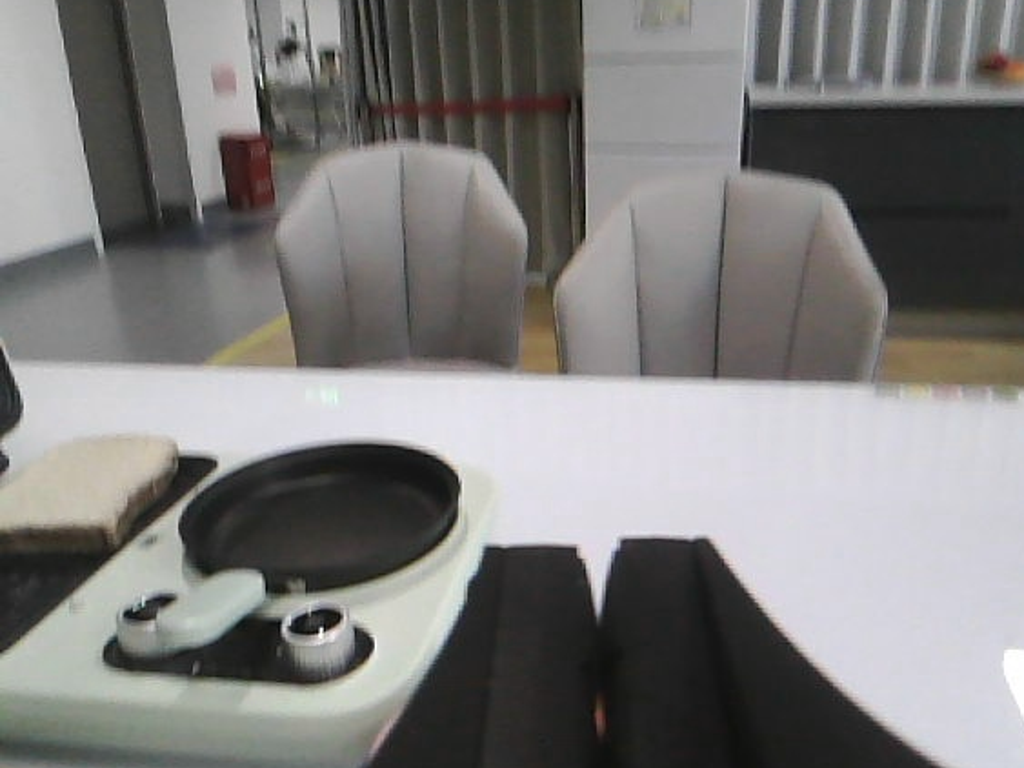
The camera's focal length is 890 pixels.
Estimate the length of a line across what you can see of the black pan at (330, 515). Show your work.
True span ≈ 15.9 cm
Opposite edges: (184, 544), (459, 492)
Apparent span = √((459 − 184)² + (544 − 492)²) = 280 px
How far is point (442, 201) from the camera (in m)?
1.836
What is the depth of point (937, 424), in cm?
83.5
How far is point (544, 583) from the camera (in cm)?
10.2
